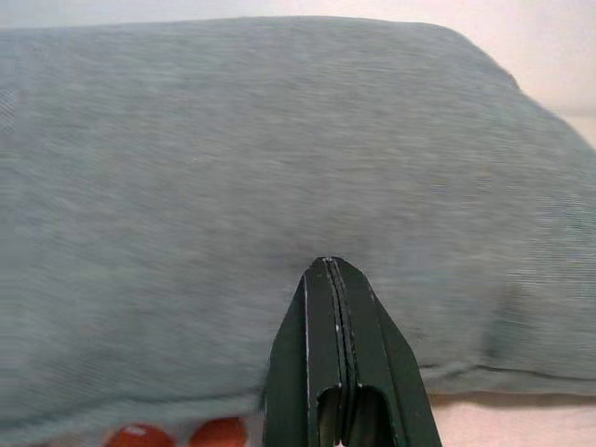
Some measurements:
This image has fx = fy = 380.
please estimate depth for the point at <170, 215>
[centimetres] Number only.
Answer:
10.7
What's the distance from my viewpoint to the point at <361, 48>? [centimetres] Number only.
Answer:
14.7
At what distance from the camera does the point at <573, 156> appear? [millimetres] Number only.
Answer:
128
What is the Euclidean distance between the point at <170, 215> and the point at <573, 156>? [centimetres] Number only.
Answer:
13.2
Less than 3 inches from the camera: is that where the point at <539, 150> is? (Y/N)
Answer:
N
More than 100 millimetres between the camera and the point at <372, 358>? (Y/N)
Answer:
N
